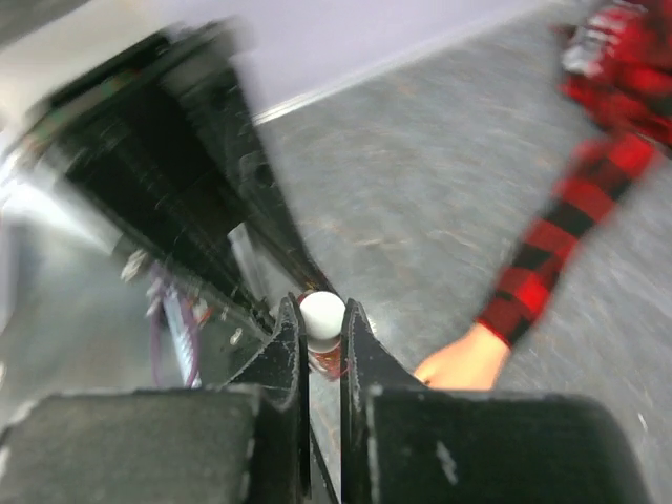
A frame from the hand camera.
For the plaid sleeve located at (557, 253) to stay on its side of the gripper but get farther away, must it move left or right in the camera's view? right
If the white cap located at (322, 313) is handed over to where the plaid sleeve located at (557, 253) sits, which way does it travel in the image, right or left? right
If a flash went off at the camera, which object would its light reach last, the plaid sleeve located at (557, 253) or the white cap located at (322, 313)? the plaid sleeve
